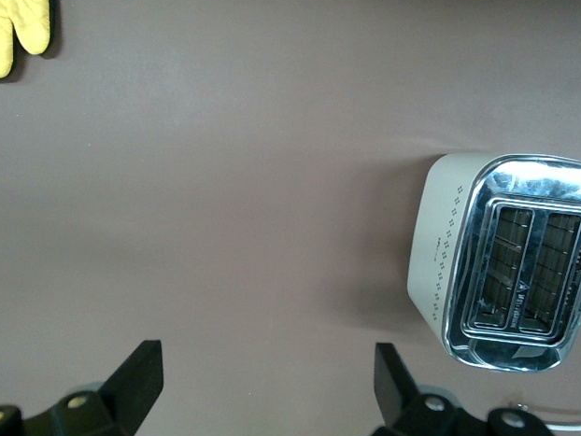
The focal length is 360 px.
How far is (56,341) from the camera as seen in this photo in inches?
24.60

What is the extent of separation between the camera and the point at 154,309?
60.6 cm

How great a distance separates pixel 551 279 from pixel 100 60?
67.3 centimetres

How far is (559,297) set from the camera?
1.313ft

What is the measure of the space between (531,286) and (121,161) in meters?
0.59

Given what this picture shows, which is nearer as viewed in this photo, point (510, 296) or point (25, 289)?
point (510, 296)

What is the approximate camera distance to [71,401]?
10.6cm

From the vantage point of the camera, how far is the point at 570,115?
52.1cm

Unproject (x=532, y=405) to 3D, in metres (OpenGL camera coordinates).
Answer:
(0.415, -0.322, -0.606)

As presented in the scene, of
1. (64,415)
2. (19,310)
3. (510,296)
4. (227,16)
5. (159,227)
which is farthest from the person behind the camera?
(19,310)

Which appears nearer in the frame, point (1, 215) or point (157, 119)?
point (157, 119)

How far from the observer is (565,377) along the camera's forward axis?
23.41 inches

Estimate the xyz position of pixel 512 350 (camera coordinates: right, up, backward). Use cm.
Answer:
(26.6, -16.0, -42.6)

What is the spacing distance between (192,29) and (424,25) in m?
0.33

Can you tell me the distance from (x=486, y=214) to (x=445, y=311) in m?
0.12

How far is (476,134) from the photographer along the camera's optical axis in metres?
0.53

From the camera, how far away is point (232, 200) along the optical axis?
56.6 centimetres

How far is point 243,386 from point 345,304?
0.23 m

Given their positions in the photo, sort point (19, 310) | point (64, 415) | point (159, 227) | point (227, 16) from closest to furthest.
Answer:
point (64, 415) < point (227, 16) < point (159, 227) < point (19, 310)

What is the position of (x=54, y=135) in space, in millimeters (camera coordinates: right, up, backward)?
(-366, 128, -562)

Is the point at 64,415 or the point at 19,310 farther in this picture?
the point at 19,310

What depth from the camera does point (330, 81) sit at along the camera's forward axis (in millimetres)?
528
